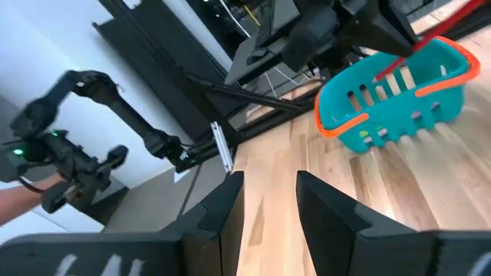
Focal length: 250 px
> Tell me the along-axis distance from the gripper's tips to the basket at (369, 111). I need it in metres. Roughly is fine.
About 0.27 m.
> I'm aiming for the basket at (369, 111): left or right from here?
Right.
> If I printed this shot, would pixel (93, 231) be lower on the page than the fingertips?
Yes.
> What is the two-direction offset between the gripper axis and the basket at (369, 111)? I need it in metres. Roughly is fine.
Right: 0.17 m; down: 0.04 m.
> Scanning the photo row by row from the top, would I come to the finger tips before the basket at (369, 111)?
No.
